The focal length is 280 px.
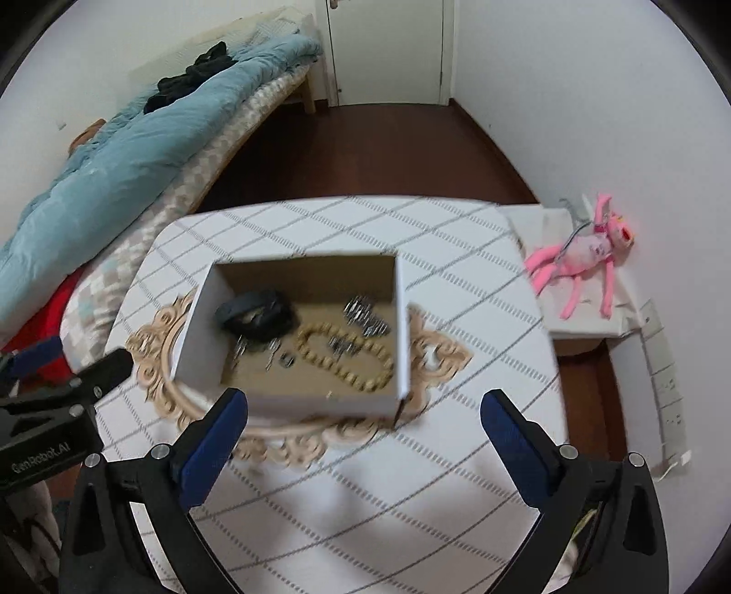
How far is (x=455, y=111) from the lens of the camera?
158.8 centimetres

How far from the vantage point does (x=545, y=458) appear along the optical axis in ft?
0.198

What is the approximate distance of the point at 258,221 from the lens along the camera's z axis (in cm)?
35.8

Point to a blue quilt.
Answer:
(137, 151)

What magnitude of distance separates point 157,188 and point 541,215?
93.5 centimetres

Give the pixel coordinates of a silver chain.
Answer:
[366, 315]

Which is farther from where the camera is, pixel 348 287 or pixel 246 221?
pixel 246 221

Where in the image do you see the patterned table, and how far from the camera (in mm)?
(411, 480), 191 mm

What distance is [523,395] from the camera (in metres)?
0.218

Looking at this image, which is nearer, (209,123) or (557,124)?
(209,123)

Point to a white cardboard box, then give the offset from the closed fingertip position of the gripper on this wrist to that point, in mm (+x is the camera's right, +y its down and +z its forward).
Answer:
[402, 320], offset (25, -30, 60)

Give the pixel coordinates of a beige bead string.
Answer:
(347, 361)

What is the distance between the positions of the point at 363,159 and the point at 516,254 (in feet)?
3.744

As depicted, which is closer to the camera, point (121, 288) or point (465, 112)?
point (121, 288)

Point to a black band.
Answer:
(256, 315)

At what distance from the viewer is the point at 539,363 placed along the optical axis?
23.2 centimetres

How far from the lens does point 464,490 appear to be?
0.599 ft

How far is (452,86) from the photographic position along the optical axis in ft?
4.935

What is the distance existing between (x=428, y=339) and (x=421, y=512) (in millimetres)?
154

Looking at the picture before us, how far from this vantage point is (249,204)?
1078mm

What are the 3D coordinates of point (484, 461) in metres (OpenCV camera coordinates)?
(0.100, 0.124, 0.193)

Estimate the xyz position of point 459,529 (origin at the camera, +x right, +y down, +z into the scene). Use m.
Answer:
(0.076, 0.174, 0.164)

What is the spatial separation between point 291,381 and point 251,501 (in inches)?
4.56
